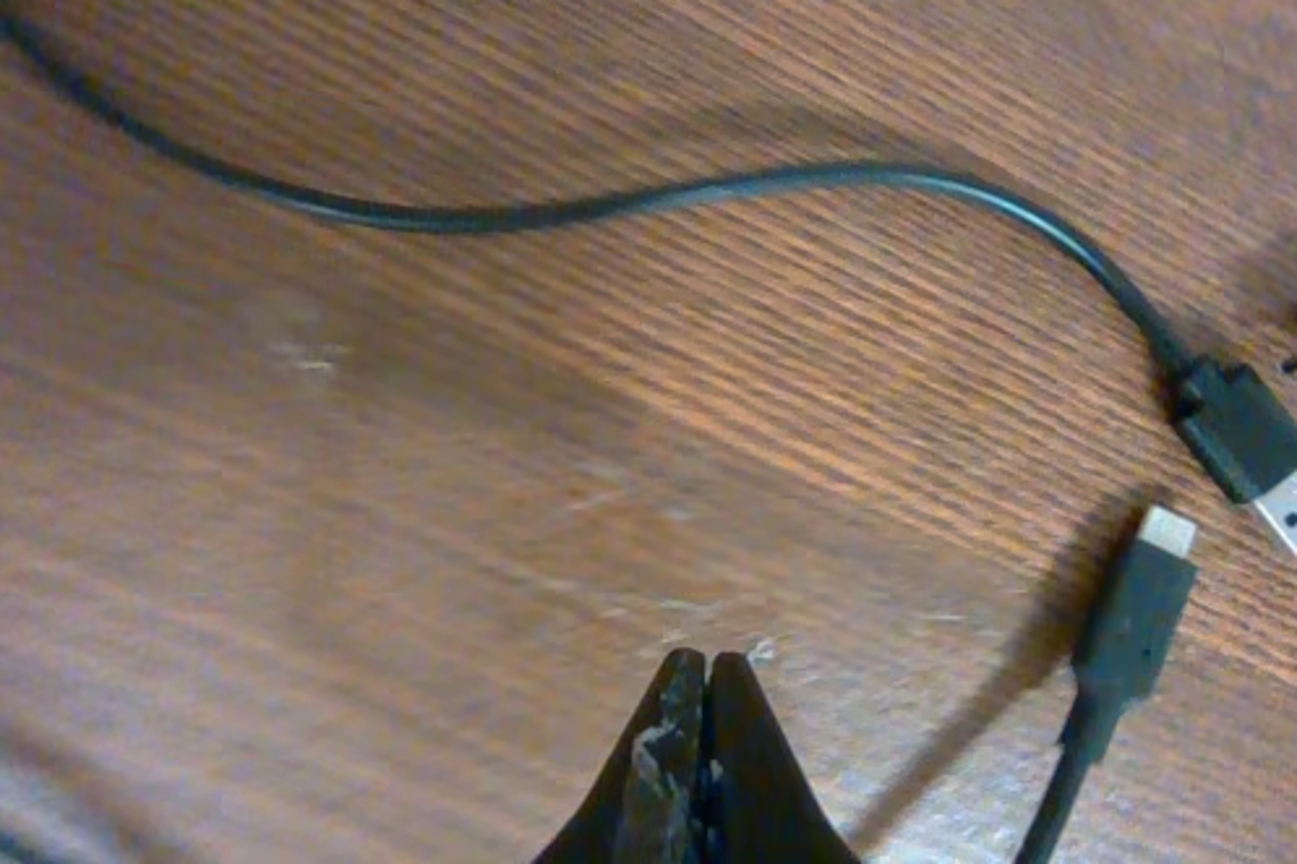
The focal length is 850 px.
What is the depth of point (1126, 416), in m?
0.143
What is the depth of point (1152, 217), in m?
0.143
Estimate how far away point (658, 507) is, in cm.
13.6
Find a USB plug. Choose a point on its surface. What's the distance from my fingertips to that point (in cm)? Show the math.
Where the fingertips would meet: pixel (716, 696), depth ≈ 9.5 cm
USB plug: pixel (1248, 442), depth ≈ 13.5 cm
Ahead = object depth - fingertip depth = 13.5 - 9.5 = 4.0 cm
Right of the fingertips ≈ 8.5 cm
Down from the fingertips ≈ -2.6 cm
Straight-line distance = sqrt(ahead^2 + right^2 + down^2) = sqrt(4.0^2 + 8.5^2 + (-2.6)^2) = 9.7 cm
